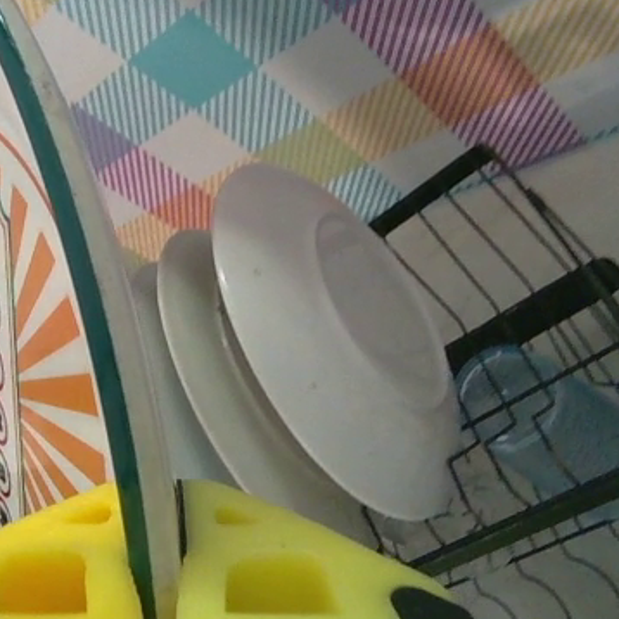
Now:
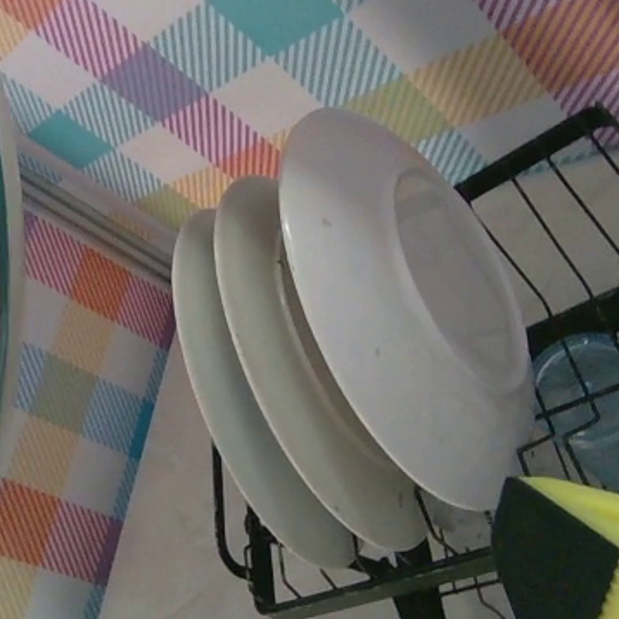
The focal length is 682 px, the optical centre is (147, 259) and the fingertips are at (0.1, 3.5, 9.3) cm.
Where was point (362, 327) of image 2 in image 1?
[298, 363]
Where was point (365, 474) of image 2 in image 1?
[316, 500]
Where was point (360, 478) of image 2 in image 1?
[312, 504]
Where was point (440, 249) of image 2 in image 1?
[359, 285]
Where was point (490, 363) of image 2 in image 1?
[414, 383]
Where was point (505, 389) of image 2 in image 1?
[431, 406]
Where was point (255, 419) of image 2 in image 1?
[211, 458]
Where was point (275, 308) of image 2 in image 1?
[219, 352]
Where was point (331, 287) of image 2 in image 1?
[266, 330]
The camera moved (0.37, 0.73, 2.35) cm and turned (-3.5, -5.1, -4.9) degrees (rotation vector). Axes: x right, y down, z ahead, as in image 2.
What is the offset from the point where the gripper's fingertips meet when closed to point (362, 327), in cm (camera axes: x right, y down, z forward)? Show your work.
In image 1: (298, 363)
Lens distortion: small, but the point shifts too little to triangulate reliably
Depth ~ 25.7 cm
Right of the camera = (x - centre x) * depth / focal length = (362 - 147) * 25.7 / 682 = 8.1 cm
Down from the camera = (y - centre y) * depth / focal length = (327 - 259) * 25.7 / 682 = 2.6 cm
From the fingertips = (right, down, depth) - fingertips = (8.1, 2.6, 25.7) - (0.1, 3.5, 9.3) = (8.0, -0.9, 16.4) cm
Between the fingers? no
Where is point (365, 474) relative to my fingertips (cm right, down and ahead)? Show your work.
In image 1: (316, 500)
Lens distortion: small
Corrected for the turn = (316, 500) rotated by (3.5, 5.1, 4.9) degrees = (358, 476)
Disparity in x = 358 - 365 = -7 px, too small to triangulate
Depth ~ 29.4 cm
Right of the camera = (x - centre x) * depth / focal length = (365 - 147) * 29.4 / 682 = 9.4 cm
Down from the camera = (y - centre y) * depth / focal length = (474 - 259) * 29.4 / 682 = 9.3 cm
From the fingertips = (right, down, depth) - fingertips = (9.4, 9.3, 29.4) - (0.1, 3.5, 9.3) = (9.3, 5.8, 20.1) cm
Between the fingers? no
